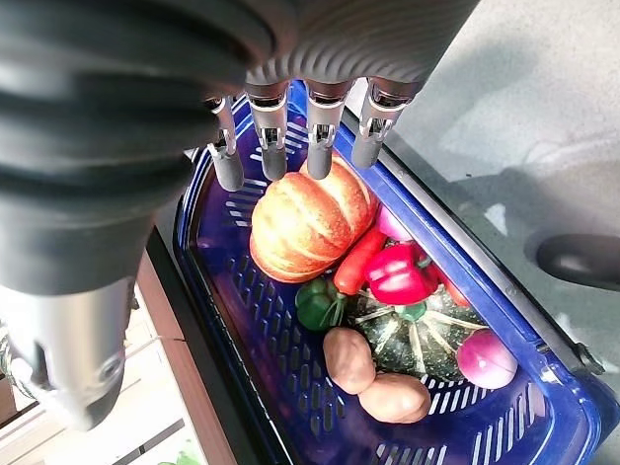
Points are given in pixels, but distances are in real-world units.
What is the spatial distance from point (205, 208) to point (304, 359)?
269 mm

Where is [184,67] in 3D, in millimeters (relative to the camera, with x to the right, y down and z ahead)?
(-21, -27, 52)

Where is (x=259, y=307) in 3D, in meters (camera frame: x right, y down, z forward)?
(-0.079, 0.116, 0.471)

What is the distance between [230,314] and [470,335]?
0.334 metres

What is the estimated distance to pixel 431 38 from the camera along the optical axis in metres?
0.081

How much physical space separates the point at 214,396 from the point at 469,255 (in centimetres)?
29.3

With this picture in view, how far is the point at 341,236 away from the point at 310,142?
248 mm

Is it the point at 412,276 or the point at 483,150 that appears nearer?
the point at 412,276

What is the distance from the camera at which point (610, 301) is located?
51.7cm

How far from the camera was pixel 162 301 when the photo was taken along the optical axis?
372 mm

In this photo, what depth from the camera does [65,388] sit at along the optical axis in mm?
66

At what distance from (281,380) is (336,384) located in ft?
0.312

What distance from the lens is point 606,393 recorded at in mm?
221

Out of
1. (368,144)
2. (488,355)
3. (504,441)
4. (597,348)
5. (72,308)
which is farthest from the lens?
(597,348)

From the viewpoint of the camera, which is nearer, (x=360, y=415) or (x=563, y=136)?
(x=360, y=415)

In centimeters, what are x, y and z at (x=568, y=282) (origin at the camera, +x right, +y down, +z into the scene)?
(42.1, 8.4, 53.6)

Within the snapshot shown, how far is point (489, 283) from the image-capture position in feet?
0.831

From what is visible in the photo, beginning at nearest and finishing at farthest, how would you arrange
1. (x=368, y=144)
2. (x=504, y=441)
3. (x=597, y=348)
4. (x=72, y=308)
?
1. (x=72, y=308)
2. (x=368, y=144)
3. (x=504, y=441)
4. (x=597, y=348)

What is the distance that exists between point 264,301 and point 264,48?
0.446 m

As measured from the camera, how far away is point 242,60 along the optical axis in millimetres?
62

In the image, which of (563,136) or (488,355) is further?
(563,136)

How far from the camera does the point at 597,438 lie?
21.2 cm

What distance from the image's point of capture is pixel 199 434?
29.2 cm
